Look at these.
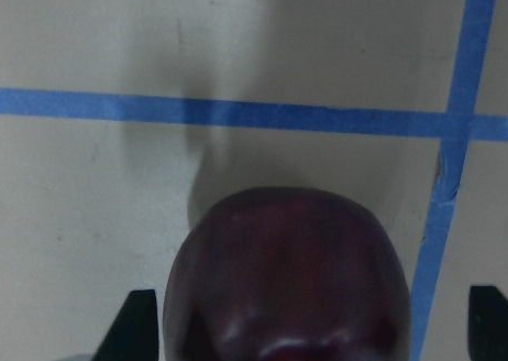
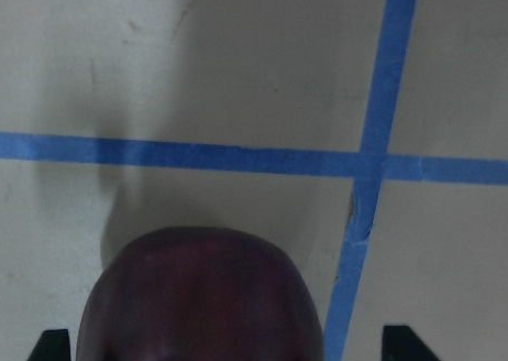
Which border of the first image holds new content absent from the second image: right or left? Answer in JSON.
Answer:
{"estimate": "left"}
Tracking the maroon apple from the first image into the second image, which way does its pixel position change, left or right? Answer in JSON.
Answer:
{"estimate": "left"}
